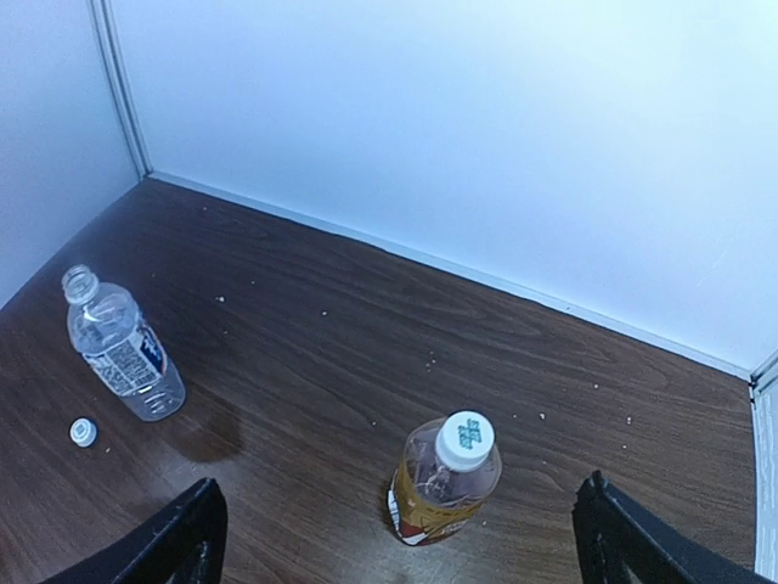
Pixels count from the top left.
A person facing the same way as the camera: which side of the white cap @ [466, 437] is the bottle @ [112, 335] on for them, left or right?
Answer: left
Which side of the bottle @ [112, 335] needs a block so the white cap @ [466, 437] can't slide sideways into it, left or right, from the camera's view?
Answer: right
